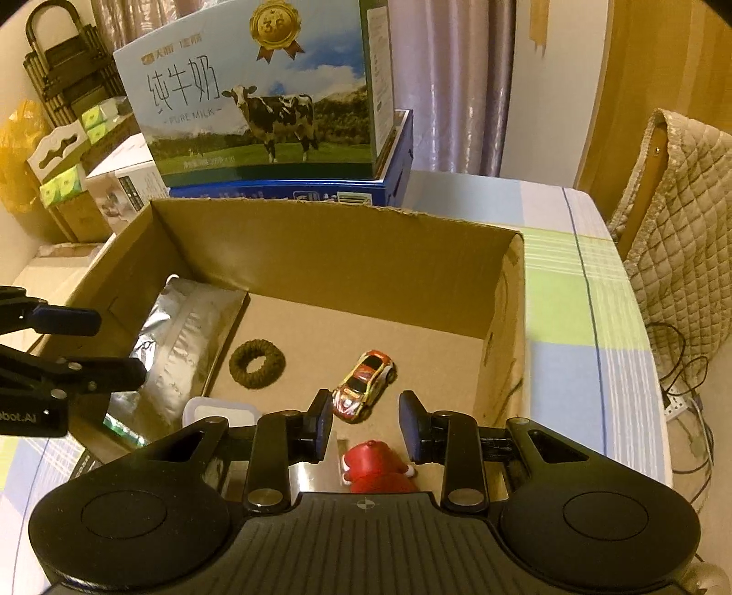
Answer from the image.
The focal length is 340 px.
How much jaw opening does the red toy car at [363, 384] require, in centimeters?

3.3 cm, roughly.

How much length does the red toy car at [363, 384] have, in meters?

I make the red toy car at [363, 384] about 0.065 m.

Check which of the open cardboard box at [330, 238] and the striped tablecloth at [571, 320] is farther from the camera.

The striped tablecloth, I'd say.

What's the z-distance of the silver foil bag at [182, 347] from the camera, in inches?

Somewhere near 11.0 in.

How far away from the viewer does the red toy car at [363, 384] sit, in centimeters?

The red toy car at [363, 384] sits about 26.9 cm away.

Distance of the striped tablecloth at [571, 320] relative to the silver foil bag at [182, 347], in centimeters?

It's about 38.0 cm.

